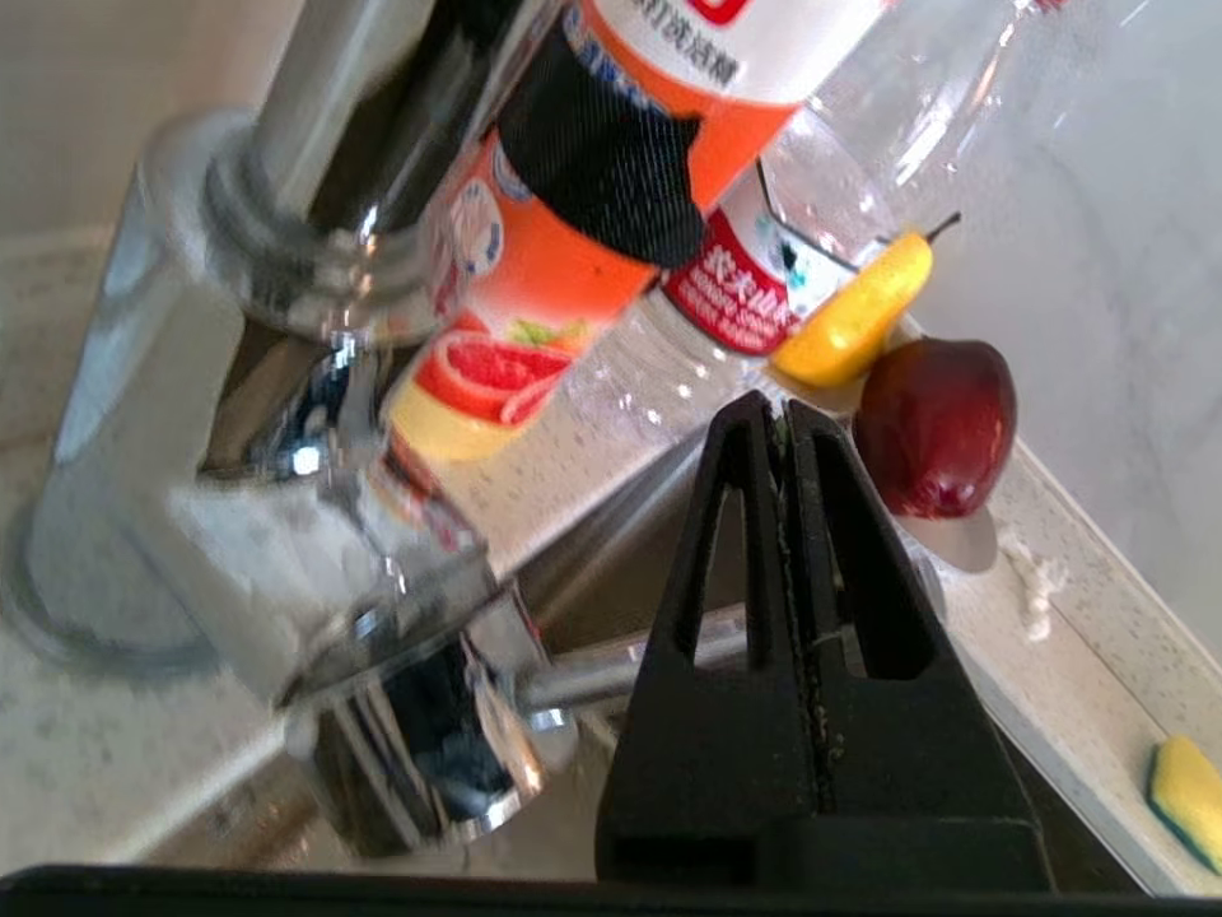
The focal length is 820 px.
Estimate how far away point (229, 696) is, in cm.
17.0
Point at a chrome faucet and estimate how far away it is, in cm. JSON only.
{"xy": [301, 383], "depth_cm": 11.5}
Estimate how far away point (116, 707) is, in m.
0.157
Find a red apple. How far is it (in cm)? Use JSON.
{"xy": [937, 427], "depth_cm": 36.5}
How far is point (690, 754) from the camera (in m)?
0.072
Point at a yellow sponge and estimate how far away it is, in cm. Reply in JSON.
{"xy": [1217, 820], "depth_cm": 38.9}
